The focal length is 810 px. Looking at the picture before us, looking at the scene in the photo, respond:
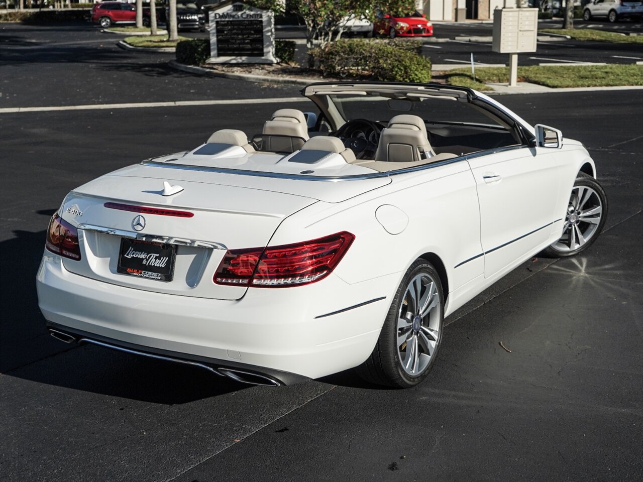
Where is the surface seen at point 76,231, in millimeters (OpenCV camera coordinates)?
(-1285, -51, 4273)

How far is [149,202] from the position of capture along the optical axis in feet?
13.5

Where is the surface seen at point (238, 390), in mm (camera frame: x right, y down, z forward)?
(-473, 855, 4656)

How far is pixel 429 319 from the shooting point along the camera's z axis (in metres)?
4.68

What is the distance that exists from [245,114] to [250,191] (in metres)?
13.2

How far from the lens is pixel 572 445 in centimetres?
392

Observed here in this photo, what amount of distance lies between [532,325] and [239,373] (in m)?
2.42

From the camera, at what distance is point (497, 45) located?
2159 centimetres

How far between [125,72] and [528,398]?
915 inches

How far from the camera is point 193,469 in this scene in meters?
3.77

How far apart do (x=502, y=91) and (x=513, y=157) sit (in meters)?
15.8

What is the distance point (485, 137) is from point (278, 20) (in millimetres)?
47796

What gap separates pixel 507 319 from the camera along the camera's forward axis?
5.60 metres

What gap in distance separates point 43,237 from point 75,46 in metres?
30.5

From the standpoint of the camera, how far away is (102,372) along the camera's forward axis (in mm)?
4891

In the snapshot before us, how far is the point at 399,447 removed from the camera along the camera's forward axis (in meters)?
3.94

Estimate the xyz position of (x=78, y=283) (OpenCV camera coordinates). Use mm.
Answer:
(-1254, 221, 4195)

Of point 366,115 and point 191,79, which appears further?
point 191,79

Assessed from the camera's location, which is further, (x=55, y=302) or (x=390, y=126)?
(x=390, y=126)

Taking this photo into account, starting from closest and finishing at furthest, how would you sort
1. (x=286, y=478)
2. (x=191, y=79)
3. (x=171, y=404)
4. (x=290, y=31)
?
(x=286, y=478) < (x=171, y=404) < (x=191, y=79) < (x=290, y=31)

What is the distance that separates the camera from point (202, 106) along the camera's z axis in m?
18.9

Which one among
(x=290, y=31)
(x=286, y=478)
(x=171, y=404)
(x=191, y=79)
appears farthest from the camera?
(x=290, y=31)
